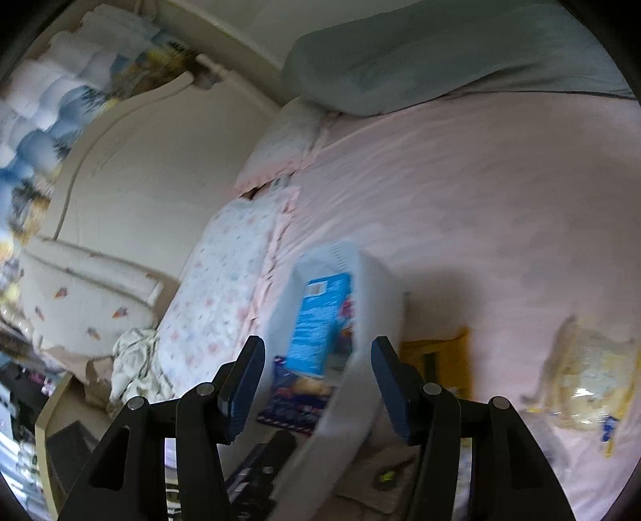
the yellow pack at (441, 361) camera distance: 21.1 centimeters
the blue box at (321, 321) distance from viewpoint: 23.7 centimeters
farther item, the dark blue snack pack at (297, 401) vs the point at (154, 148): the point at (154, 148)
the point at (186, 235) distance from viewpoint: 78.7 centimeters
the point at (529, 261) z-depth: 18.6 centimeters
